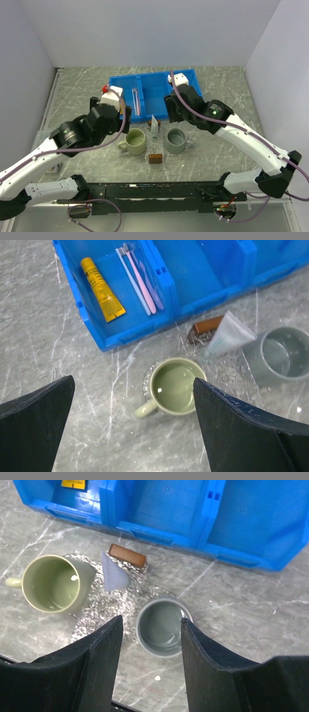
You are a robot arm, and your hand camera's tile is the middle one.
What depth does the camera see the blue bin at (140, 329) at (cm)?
about 39.0 cm
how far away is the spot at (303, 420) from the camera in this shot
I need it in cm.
about 41.0 cm
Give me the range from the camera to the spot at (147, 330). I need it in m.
about 0.403 m
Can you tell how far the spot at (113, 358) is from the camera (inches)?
about 17.1 in
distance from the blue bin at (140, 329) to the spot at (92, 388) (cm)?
about 15.6 cm
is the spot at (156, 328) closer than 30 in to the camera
yes
